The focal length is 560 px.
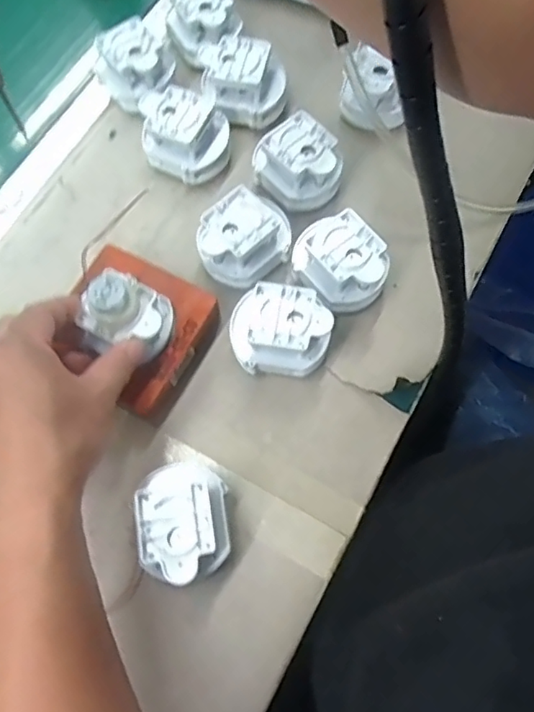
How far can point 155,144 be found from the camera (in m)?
0.451

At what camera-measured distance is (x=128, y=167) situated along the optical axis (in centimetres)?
47.9

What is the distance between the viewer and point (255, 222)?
403mm

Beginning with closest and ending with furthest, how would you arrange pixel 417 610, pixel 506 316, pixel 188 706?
pixel 417 610, pixel 188 706, pixel 506 316

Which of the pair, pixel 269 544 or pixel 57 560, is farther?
pixel 269 544

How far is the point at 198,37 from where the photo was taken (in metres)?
0.494

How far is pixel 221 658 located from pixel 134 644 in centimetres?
5.5

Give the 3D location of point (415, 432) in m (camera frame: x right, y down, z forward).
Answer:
(0.139, 0.071, 0.521)

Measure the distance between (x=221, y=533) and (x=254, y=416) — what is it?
91 mm

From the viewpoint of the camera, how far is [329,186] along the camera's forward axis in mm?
442

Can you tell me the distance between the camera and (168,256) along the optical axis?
1.499 feet

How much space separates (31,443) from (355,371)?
0.227m

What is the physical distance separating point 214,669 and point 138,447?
15.2cm

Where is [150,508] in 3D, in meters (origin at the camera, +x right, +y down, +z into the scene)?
(-0.070, 0.092, 0.339)

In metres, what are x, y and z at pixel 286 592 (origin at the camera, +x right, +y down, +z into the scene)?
(0.012, 0.155, 0.364)

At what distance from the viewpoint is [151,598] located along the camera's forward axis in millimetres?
364

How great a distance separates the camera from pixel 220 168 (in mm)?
466

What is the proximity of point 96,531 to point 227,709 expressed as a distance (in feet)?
0.456

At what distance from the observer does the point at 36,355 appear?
0.297m

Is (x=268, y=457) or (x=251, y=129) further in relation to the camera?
(x=251, y=129)

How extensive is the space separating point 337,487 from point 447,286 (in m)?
0.157

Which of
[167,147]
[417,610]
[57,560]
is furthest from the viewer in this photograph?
[167,147]
